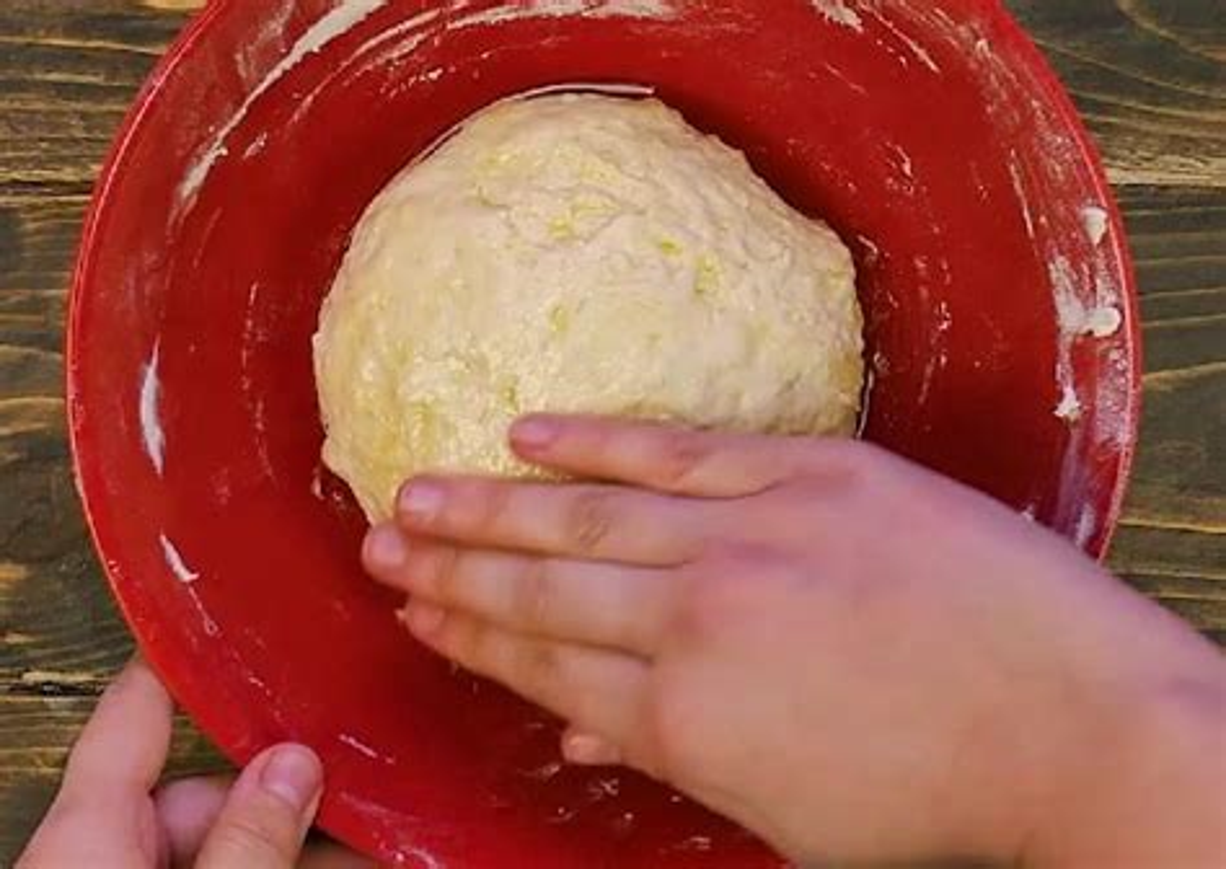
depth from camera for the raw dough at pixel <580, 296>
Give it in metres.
Depth: 0.765 m.
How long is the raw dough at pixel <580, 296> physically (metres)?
Around 0.155 m long.
